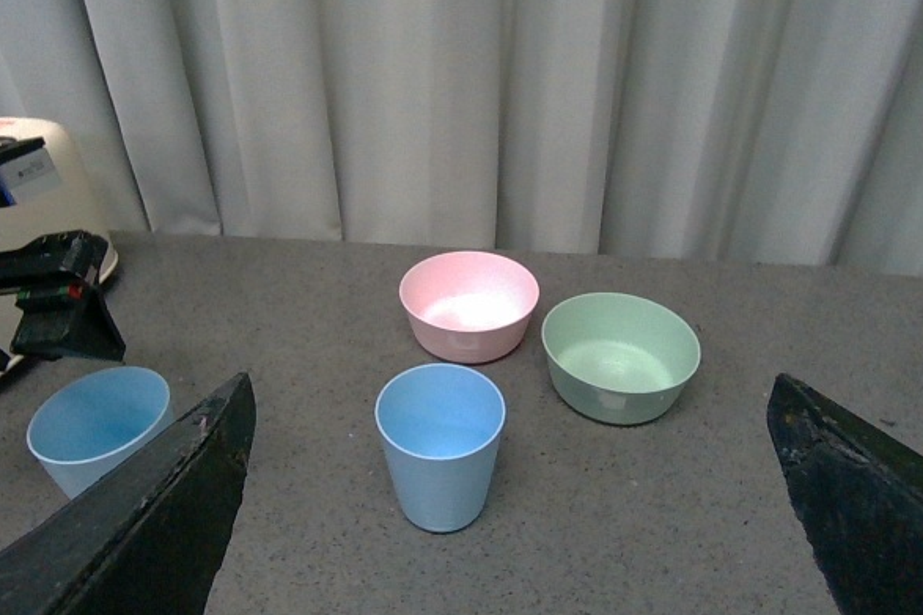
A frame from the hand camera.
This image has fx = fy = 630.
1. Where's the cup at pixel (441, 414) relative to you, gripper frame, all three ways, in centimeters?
1.3 left / 23.2 down / 22.8 forward
